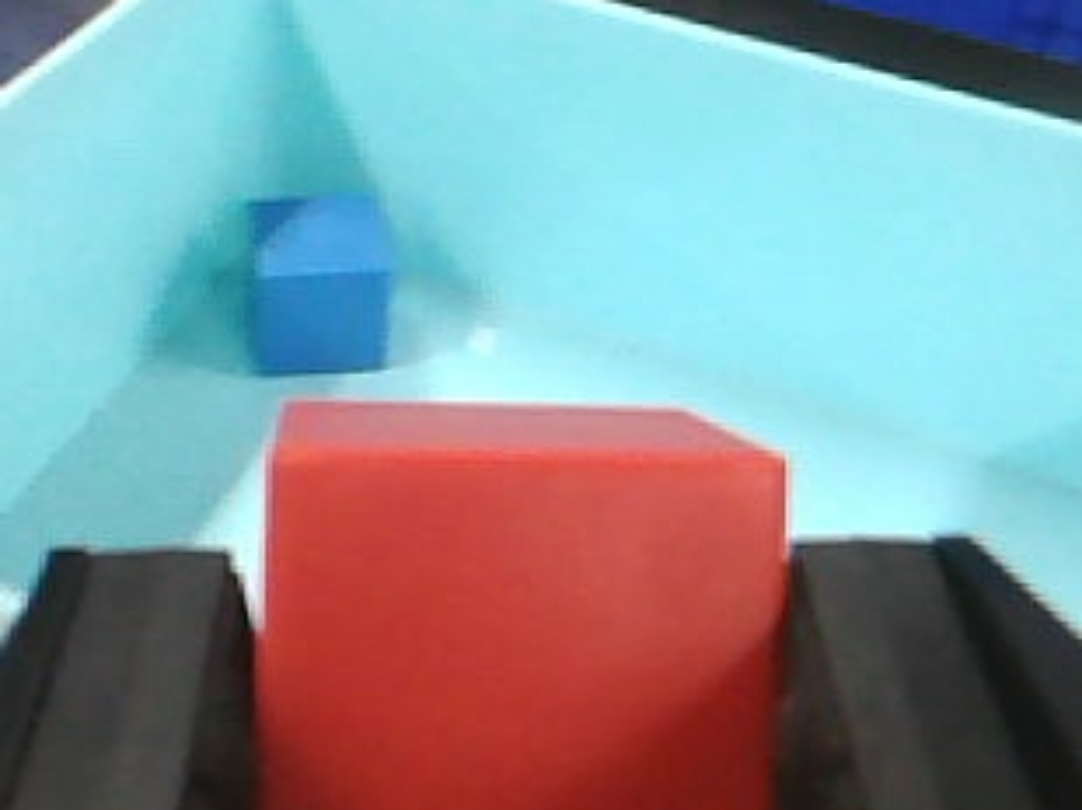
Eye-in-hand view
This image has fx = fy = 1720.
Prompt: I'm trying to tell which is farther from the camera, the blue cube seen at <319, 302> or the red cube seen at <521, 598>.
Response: blue cube

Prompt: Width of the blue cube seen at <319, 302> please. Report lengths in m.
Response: 0.035

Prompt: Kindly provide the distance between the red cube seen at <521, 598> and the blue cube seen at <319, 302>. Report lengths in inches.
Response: 13.3

